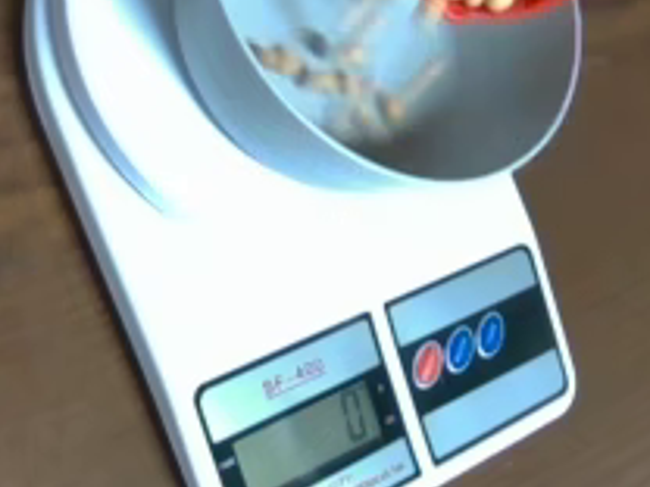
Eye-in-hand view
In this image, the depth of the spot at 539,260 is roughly 36.7 centimeters.
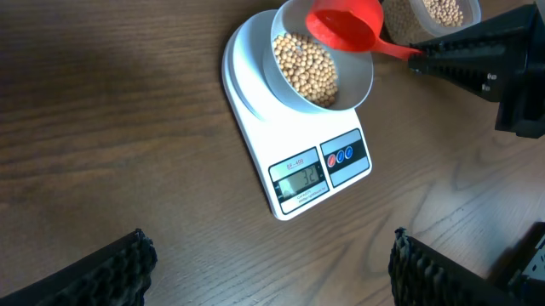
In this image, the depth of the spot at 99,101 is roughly 24.9 centimeters.
